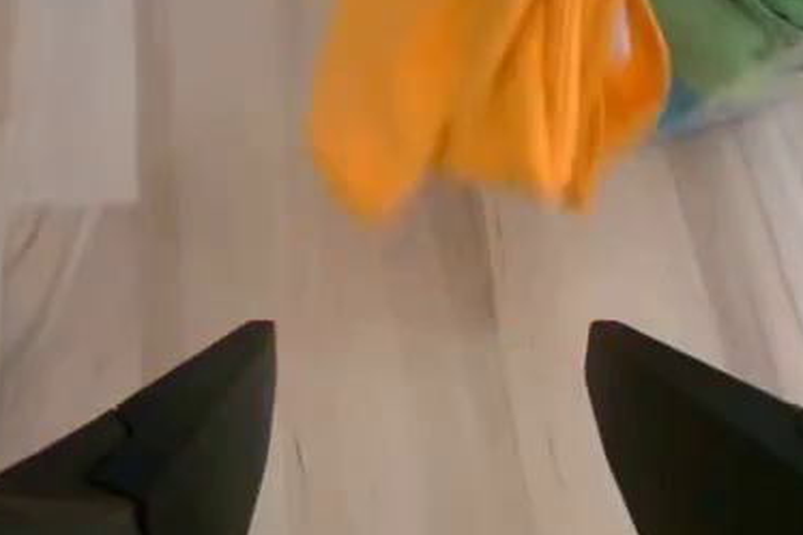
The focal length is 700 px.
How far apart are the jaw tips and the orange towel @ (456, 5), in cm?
I estimate 10.1 cm.
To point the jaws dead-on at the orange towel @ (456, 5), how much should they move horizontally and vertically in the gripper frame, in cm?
Move 0.9 cm to the right and 4.6 cm up.
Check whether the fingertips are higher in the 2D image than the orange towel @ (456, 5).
No.
